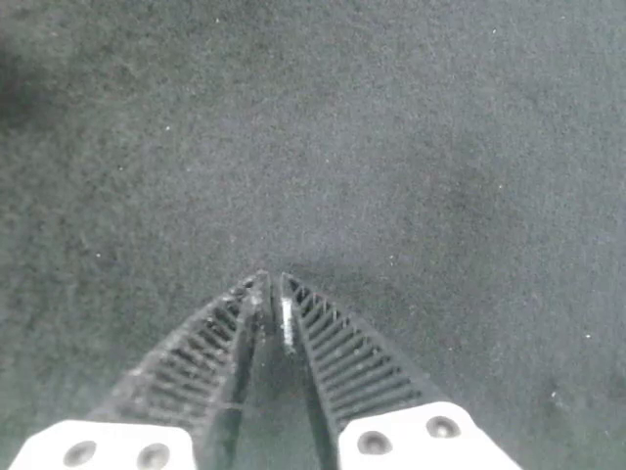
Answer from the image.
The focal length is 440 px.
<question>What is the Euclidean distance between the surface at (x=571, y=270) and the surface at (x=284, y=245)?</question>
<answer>About 6 in.</answer>
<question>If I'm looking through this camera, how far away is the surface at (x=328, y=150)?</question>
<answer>About 7 in.</answer>
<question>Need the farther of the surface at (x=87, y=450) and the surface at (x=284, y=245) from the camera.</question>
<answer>The surface at (x=284, y=245).</answer>
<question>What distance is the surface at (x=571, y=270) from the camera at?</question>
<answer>About 8 in.</answer>
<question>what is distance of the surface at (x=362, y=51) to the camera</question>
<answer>About 7 in.</answer>
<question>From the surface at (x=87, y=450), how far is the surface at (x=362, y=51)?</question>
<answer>About 6 in.</answer>
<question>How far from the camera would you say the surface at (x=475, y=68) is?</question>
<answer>About 8 in.</answer>
